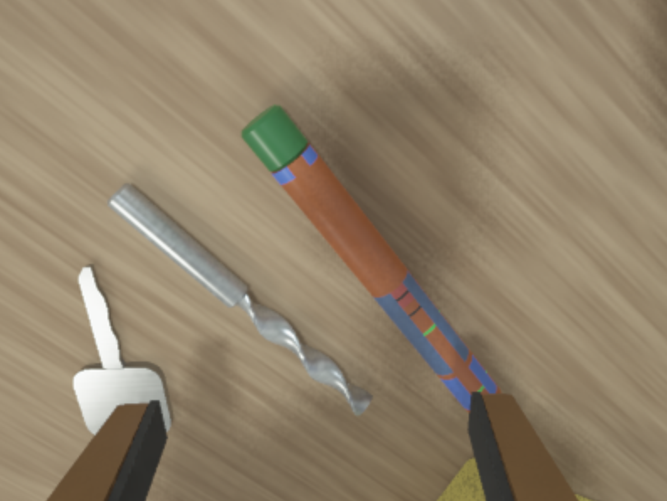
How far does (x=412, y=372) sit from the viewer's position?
178 mm

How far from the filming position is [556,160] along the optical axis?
0.480 ft

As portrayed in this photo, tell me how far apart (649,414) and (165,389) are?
155 millimetres

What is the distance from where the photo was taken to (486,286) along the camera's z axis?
16.4 centimetres

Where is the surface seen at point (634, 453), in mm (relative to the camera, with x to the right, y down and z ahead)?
(101, 68, 191)

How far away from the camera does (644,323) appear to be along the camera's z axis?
168 mm

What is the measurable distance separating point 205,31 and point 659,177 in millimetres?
122

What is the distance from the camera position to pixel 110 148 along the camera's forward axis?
148mm

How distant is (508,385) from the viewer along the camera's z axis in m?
0.179

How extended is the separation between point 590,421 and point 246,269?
122 millimetres

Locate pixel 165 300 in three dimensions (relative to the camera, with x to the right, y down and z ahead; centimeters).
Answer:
(-4.8, 1.4, 16.8)

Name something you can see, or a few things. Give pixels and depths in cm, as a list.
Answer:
- marker [365,251]: 14.6 cm
- key [113,370]: 17.5 cm

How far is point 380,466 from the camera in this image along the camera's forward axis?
0.195 meters

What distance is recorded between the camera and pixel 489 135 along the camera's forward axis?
0.144m

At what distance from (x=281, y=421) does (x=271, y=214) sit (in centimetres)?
7.2
